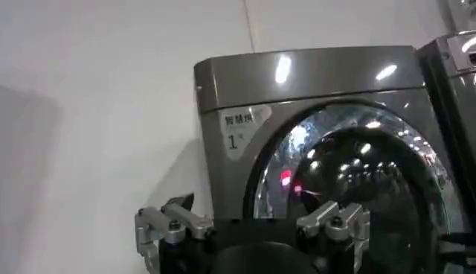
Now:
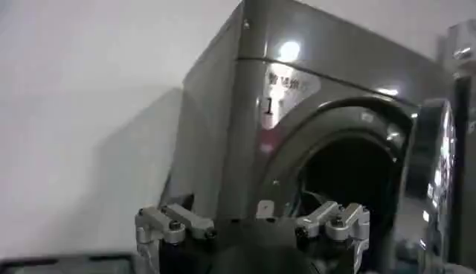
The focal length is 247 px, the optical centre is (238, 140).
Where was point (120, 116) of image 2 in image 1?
[153, 178]
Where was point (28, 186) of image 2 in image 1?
[100, 255]
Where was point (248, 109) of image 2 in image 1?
[216, 150]
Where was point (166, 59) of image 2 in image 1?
[176, 120]
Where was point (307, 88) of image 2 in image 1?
[260, 117]
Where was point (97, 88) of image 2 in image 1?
[129, 162]
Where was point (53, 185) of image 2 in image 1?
[117, 250]
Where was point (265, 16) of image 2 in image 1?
[209, 76]
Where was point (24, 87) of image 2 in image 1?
[80, 180]
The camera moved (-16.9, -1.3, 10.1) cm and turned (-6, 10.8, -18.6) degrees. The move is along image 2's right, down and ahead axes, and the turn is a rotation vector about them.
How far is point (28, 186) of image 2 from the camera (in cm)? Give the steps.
In image 1: (100, 255)
Lens distortion: small
Corrected for the turn = (100, 255) rotated by (6, -10.8, 18.6) degrees = (7, 177)
Parallax in x = 7 - 28 = -21 px
Pixels from centre = 7 - 238 = -231 px
Depth = (focal length × move right - pixels from centre × move ahead) / parallax = (247 × (-16.9) - (-231) × 10.1) / (-21) = (-4174.3 - (-2333.1)) / (-21) = -1841.2 / (-21) = 87.7 cm
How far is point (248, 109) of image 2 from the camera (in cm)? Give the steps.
In image 1: (216, 150)
Lens distortion: small
Corrected for the turn = (216, 150) rotated by (6, -10.8, 18.6) degrees = (170, 109)
Parallax in x = 170 - 248 = -78 px
Pixels from centre = 170 - 238 = -68 px
Depth = (focal length × move right - pixels from centre × move ahead) / parallax = (247 × (-16.9) - (-68) × 10.1) / (-78) = (-4174.3 - (-686.8)) / (-78) = -3487.5 / (-78) = 44.7 cm
